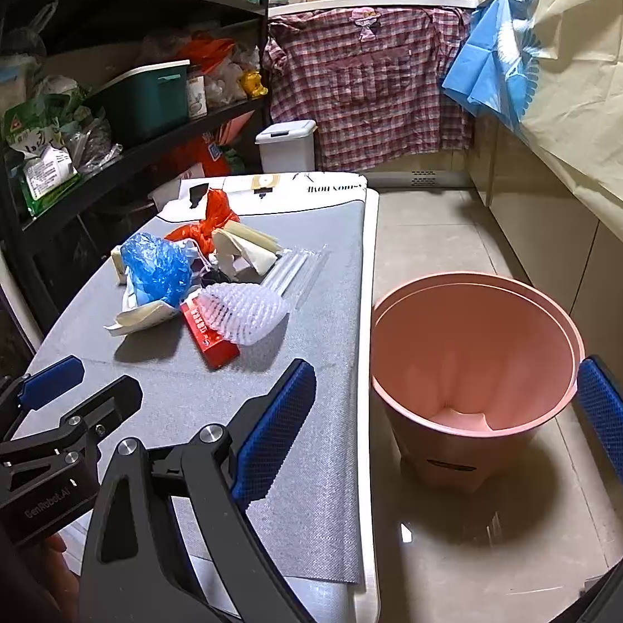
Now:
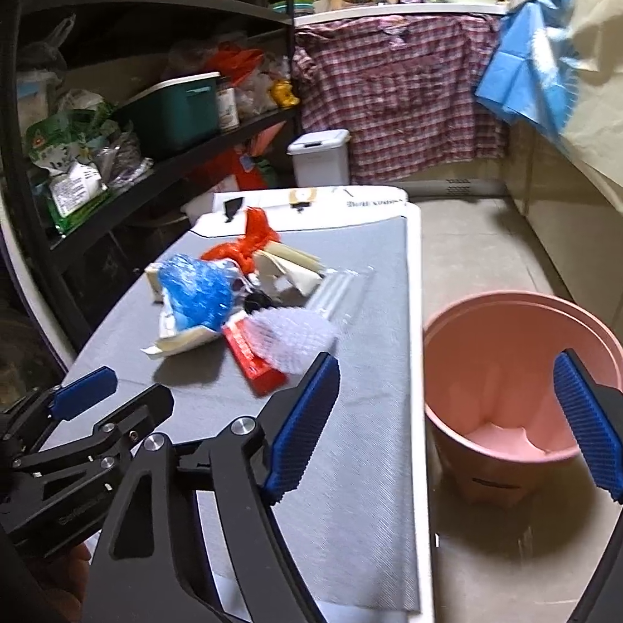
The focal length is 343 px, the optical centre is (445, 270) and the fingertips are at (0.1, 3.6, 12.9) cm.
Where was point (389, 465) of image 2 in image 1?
[331, 433]
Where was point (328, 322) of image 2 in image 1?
[281, 298]
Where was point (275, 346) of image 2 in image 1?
[227, 319]
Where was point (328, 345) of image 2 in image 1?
[279, 319]
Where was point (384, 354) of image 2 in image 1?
[333, 327]
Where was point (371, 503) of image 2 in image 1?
[312, 471]
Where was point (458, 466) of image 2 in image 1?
[416, 450]
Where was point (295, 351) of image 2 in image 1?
[245, 322]
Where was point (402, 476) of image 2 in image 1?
[343, 444]
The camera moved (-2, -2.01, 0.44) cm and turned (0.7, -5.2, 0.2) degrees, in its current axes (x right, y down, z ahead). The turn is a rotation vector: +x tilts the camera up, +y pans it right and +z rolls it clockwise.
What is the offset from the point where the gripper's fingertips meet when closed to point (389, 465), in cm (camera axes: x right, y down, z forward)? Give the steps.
Same point in image 1: (331, 433)
Lens distortion: too large to triangulate
Depth ~ 21.2 cm
Right of the camera ~ -4.0 cm
Down from the camera ~ 13.8 cm
Offset = (right, down, depth) - fingertips = (-4.0, 13.8, 21.2) - (0.1, 3.6, 12.9) = (-4.1, 10.2, 8.3) cm
If I closed now, would that point be between the fingertips? no
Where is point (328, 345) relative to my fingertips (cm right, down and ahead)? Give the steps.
Same point in image 1: (279, 319)
Lens distortion: significant, but it mostly cancels in the depth
Without the rotation = (279, 319) rotated by (-0.7, 5.2, -0.2) degrees = (316, 322)
Disparity in y = 322 - 345 = -23 px
Pixels from centre = 322 - 270 = 52 px
Depth = (focal length * move down - pixels from centre * move ahead) / disparity = (343 * (-2.01) - 52 * 0.44) / (-23) = (-689.43 - 22.88) / (-23) = -712.31 / (-23) = 31.0 cm
Right of the camera ~ -11.2 cm
Down from the camera ~ 7.2 cm
Offset = (right, down, depth) - fingertips = (-11.2, 7.2, 31.0) - (0.1, 3.6, 12.9) = (-11.3, 3.6, 18.1) cm
If I closed now, would that point be between the fingertips? no
